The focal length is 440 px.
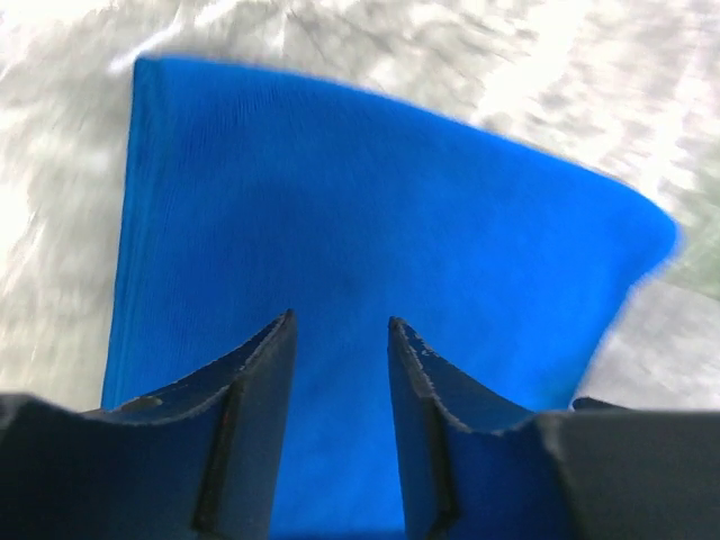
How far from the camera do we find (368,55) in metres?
0.157

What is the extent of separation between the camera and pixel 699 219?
1.017 feet

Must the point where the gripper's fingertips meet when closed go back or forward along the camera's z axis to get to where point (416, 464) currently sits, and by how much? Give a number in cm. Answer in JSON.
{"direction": "back", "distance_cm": 7.3}

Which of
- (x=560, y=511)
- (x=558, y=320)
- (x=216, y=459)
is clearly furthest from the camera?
(x=558, y=320)

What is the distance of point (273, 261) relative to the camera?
16.8 centimetres

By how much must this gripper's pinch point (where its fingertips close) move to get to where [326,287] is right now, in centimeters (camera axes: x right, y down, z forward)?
(-0.7, -1.2, 3.3)

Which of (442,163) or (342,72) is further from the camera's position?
(442,163)

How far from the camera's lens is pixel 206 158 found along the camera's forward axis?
0.142 metres

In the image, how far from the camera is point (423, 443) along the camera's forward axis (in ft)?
0.222

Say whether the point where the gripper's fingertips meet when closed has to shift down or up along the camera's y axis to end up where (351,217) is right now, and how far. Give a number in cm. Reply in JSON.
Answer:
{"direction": "up", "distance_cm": 3.9}

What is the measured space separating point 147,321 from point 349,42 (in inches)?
4.77

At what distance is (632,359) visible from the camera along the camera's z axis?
1.149ft

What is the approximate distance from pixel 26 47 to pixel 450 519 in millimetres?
148

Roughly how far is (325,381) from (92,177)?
12.4 cm

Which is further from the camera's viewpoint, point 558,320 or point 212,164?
point 558,320

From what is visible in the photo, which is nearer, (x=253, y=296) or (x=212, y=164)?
(x=212, y=164)

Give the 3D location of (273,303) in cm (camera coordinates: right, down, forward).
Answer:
(-3.3, 1.2, 17.5)

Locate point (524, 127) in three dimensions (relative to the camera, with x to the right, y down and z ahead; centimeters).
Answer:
(7.7, -6.7, 20.3)

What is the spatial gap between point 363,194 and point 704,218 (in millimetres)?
285

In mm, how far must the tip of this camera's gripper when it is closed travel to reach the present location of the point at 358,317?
47

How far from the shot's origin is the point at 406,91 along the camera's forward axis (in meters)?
0.169

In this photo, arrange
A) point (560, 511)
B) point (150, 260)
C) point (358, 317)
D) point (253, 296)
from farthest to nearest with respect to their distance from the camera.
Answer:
point (358, 317)
point (253, 296)
point (150, 260)
point (560, 511)

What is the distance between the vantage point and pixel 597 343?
0.293m

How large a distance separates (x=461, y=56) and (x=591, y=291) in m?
0.168

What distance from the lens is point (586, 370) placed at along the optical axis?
0.303m

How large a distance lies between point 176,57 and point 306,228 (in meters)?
0.070

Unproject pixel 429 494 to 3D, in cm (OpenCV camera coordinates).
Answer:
(1.0, 3.3, 6.5)
